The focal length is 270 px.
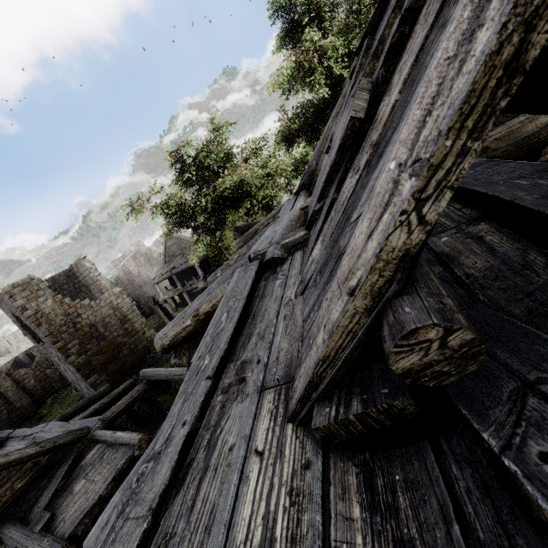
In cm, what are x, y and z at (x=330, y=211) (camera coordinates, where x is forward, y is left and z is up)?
(233, -48, 53)

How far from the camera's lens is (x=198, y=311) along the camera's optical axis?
438 centimetres

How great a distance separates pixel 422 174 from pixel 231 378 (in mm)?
1656

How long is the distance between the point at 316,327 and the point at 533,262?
1.10 meters

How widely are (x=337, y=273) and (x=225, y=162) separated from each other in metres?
18.7

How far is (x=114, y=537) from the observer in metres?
1.24

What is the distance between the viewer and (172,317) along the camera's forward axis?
112 ft

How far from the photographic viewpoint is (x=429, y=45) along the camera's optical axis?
4.46 feet

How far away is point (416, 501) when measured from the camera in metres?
0.82

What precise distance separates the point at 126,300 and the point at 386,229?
25.8m

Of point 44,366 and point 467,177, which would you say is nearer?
point 467,177

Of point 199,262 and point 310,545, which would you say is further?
point 199,262

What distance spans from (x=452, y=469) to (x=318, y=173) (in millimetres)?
5779

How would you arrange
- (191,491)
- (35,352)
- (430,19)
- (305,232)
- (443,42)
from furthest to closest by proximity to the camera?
(35,352)
(305,232)
(430,19)
(191,491)
(443,42)

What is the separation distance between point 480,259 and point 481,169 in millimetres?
1207

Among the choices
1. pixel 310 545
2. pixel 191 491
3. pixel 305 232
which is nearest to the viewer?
pixel 310 545

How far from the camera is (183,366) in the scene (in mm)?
17828

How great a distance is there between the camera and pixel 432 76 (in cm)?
81

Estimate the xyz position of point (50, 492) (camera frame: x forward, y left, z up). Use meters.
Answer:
(6.59, 5.38, -5.26)

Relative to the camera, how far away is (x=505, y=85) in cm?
59

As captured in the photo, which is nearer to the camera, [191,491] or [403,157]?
[403,157]

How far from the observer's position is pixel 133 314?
23234mm

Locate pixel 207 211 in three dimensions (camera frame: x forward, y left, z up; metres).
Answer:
(14.44, 3.50, 3.32)
